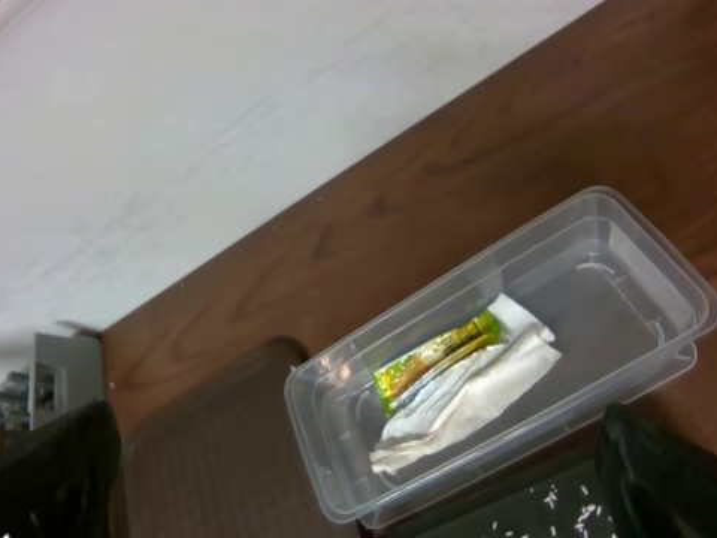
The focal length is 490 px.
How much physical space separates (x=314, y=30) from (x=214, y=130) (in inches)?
5.90

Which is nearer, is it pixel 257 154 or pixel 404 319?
pixel 404 319

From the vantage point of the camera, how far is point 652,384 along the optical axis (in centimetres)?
39.3

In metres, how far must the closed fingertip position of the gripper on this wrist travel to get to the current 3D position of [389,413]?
0.379

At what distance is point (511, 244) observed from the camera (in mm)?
410

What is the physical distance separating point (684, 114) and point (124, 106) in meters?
0.546

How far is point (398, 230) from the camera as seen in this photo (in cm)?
56.0

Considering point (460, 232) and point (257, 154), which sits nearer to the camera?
point (460, 232)

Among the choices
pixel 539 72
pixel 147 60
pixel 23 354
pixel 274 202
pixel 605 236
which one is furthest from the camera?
pixel 23 354

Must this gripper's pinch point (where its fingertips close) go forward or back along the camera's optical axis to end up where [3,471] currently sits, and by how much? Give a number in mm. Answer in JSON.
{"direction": "back", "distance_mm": 29}

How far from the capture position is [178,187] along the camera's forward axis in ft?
1.859

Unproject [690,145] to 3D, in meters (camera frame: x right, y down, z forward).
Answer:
(0.311, -0.115, 0.454)

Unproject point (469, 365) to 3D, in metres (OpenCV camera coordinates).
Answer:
(0.101, 0.087, 0.441)

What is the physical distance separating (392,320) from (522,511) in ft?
0.624

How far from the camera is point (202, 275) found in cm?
67.3

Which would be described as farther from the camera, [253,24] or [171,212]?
[171,212]

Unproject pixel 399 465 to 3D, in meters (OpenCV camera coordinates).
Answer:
(0.037, 0.176, 0.434)

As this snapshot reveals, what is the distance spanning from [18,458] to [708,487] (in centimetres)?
9.8

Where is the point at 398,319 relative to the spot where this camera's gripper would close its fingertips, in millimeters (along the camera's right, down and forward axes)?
(38, 12, 358)

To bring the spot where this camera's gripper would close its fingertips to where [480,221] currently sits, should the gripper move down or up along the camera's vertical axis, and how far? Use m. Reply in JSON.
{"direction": "up", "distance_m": 0.084}

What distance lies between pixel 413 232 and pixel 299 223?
0.161 meters

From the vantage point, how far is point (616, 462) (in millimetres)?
89

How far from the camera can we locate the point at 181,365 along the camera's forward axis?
628 millimetres

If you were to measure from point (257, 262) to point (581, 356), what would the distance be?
400 millimetres

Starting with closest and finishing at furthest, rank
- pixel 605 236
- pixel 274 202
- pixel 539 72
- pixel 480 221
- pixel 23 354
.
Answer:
pixel 605 236, pixel 480 221, pixel 539 72, pixel 274 202, pixel 23 354

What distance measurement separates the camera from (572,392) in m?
0.415

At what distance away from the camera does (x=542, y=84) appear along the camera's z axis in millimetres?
550
